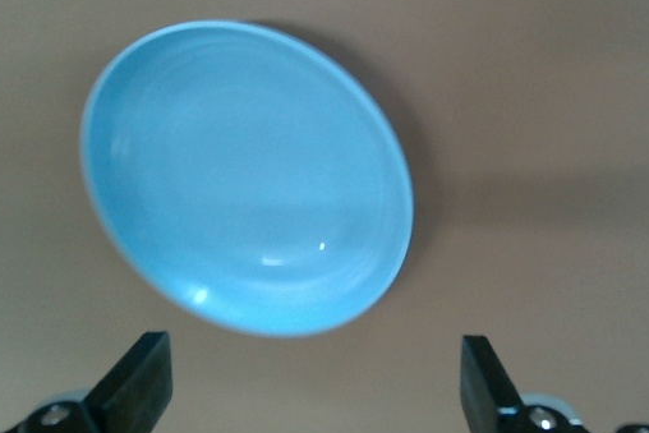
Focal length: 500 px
Estimate the blue plate's real width, not how big it looks in the image. Give it in centimetres. -> Around 20.2 centimeters
What is the distance between the camera and the blue plate, in centimetres? -> Around 30.0 centimeters
